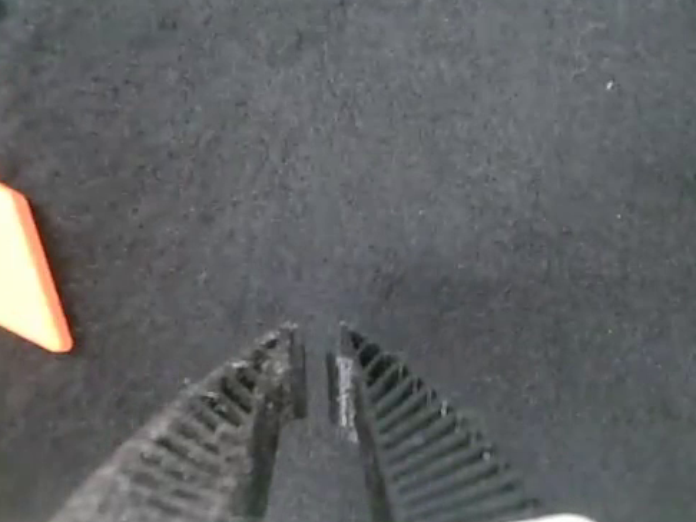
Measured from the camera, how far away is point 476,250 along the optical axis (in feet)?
0.502

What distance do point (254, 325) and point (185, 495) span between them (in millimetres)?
65

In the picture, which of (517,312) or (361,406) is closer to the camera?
(361,406)

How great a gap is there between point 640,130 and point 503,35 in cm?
4.0

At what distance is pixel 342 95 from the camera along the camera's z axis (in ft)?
0.491

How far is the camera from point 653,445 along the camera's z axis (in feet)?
0.518

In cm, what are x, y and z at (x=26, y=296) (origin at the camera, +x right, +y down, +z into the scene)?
(-6.8, 0.8, 13.8)

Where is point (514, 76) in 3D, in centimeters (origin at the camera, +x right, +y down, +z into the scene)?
(3.9, -4.3, 15.3)

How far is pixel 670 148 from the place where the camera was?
0.156 metres

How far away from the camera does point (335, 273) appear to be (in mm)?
151

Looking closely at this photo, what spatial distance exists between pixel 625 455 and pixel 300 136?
10.9 centimetres

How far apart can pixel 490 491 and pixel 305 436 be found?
0.232ft

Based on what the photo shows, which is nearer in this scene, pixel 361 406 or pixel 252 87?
pixel 361 406

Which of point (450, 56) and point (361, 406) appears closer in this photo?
point (361, 406)

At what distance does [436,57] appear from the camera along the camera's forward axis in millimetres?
151

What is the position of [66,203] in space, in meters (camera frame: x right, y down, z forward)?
(-0.062, -0.013, 0.146)

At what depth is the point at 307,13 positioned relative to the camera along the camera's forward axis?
0.488 feet

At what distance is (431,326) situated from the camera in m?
0.153

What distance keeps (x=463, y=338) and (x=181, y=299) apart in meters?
0.066

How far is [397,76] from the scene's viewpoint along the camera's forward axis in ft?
0.494
